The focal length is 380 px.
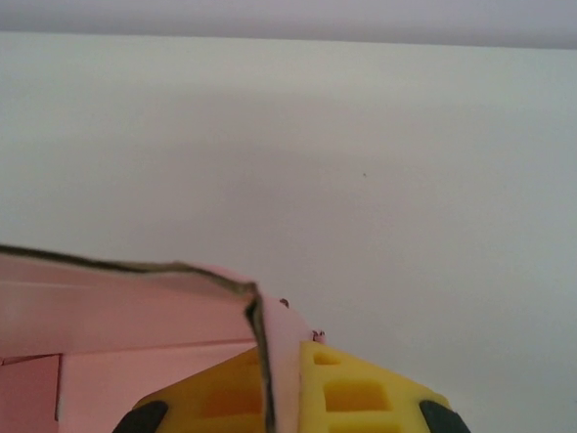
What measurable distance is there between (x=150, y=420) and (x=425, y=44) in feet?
1.436

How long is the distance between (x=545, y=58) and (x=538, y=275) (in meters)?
0.225

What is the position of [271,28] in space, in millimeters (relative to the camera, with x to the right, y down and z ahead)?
(-19, -209, 421)

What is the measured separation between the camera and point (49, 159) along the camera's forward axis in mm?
334

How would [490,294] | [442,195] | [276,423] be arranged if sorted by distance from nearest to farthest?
[276,423] → [490,294] → [442,195]

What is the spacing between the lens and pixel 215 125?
33.8cm

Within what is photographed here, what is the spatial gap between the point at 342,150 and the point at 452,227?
0.339 feet

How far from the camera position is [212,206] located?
0.291 metres

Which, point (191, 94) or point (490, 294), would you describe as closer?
point (490, 294)

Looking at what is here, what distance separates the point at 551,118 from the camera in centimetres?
30.6

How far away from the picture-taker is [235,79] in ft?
1.213

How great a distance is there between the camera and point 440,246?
0.840 ft

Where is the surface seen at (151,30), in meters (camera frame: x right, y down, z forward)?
(-0.165, -0.223, 0.451)

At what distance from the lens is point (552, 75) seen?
333mm

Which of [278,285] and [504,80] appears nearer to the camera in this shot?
[278,285]

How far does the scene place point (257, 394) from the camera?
70 mm

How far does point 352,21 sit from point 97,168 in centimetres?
29.4

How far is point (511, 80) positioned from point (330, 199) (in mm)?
205

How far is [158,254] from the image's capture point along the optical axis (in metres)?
0.273

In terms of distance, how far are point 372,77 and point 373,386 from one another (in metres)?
0.331

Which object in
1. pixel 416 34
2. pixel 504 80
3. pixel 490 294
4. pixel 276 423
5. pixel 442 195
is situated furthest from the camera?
pixel 416 34

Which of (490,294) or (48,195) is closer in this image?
(490,294)

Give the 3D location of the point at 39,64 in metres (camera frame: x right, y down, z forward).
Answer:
(-0.275, -0.169, 0.415)
